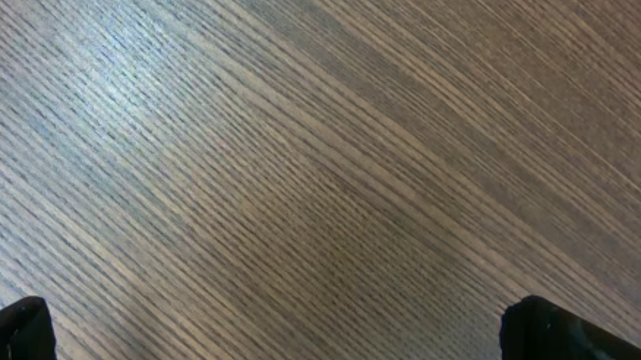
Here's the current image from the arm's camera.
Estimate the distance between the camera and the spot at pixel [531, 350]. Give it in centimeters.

9.6 cm

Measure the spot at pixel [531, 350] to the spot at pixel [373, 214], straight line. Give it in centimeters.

7.0 cm

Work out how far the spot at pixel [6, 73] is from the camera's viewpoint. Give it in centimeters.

13.8 cm

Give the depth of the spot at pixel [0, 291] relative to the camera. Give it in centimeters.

13.7 cm

